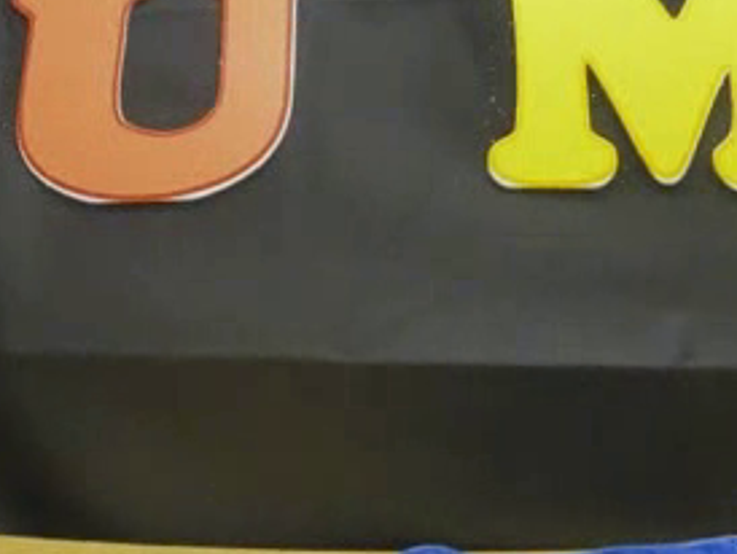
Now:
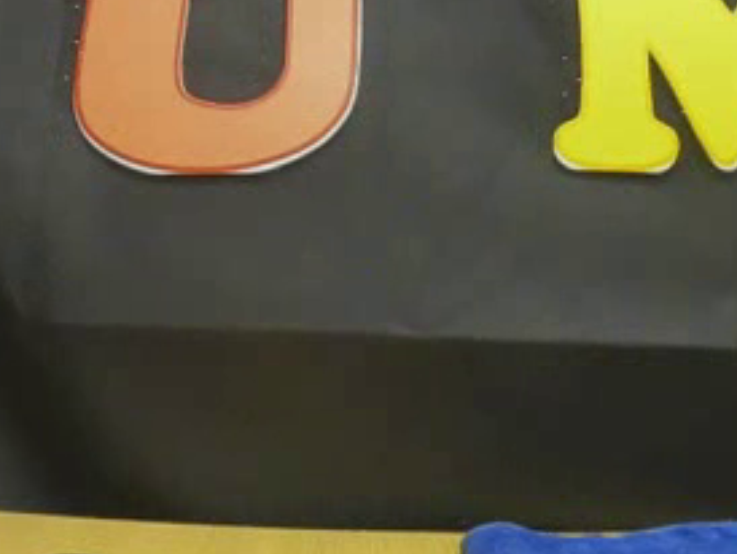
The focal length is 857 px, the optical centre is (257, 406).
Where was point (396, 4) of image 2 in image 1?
[332, 22]
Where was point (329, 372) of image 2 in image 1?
[266, 396]
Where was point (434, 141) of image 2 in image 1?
[369, 161]
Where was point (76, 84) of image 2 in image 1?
[19, 114]
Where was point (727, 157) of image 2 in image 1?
[669, 169]
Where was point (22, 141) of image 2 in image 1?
out of view
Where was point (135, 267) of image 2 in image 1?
[79, 295]
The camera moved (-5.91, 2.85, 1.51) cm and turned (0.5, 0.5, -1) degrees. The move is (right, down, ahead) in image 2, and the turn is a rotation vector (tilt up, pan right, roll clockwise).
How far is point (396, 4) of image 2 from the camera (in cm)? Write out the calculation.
Match in image 1: (332, 22)
Lens distortion: too large to triangulate
Depth ≈ 69.0 cm
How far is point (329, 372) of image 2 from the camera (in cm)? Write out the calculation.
Match in image 1: (266, 396)
Lens distortion: small
Corrected for the turn = (266, 396) rotated by (-0.5, -0.5, 1) degrees = (259, 404)
Parallax in x = 259 - 329 = -70 px
Pixels from centre = 259 - 257 = 2 px
Depth = (focal length · move right - pixels from centre · move ahead) / parallax = (857 · (-5.91) - 2 · 1.51) / (-70) = (-5064.87 - 3.02) / (-70) = -5067.89 / (-70) = 72.4 cm
